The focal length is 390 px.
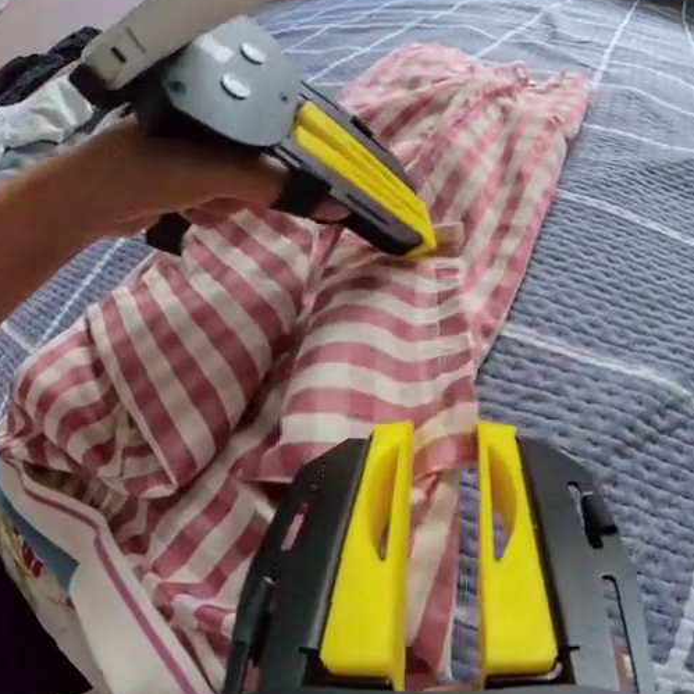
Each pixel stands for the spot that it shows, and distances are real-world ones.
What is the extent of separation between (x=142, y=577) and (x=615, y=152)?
1.603 feet

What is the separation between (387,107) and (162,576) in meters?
0.381

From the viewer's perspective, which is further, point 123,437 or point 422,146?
point 422,146

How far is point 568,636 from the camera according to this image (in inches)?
1.79

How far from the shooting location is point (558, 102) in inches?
13.31

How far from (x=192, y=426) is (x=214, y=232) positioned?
148 mm

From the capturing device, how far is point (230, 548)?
0.569 feet

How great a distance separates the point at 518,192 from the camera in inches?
10.90

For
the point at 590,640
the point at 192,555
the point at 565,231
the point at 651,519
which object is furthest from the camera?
the point at 565,231

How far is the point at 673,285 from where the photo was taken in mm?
203

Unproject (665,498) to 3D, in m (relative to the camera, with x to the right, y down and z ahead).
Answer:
(0.157, 0.071, 0.139)

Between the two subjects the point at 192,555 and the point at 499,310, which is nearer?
the point at 192,555

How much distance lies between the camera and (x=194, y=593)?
0.153 m

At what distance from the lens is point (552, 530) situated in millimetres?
67

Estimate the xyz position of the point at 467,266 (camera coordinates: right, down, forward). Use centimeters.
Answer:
(7.4, -5.3, 24.1)

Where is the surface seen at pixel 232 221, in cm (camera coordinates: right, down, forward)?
(-8.3, -8.9, 27.8)

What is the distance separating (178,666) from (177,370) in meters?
0.148

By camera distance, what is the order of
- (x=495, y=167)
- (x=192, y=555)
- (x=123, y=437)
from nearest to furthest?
(x=192, y=555), (x=123, y=437), (x=495, y=167)

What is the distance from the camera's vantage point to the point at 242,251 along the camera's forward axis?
0.267m

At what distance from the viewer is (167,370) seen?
21.8 centimetres

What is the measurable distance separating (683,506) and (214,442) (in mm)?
248

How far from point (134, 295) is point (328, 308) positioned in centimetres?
15.2

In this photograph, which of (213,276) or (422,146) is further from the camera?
(422,146)
